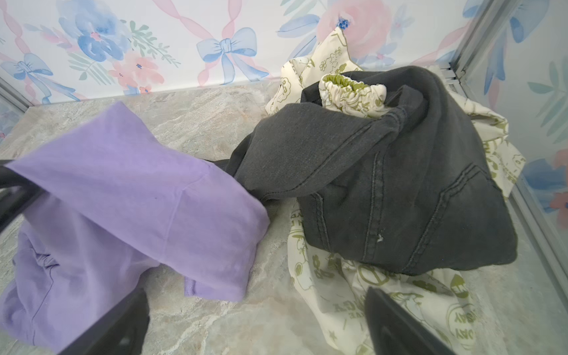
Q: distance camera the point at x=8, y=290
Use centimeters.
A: about 32.9 centimeters
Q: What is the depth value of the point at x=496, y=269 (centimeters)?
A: about 31.6 centimeters
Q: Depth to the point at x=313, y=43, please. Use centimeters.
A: about 49.9 centimeters
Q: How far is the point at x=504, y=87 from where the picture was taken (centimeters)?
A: about 45.6 centimeters
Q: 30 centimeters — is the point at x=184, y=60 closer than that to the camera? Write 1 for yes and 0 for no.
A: 0
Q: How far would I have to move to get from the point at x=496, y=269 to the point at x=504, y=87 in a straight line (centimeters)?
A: about 32.7 centimeters
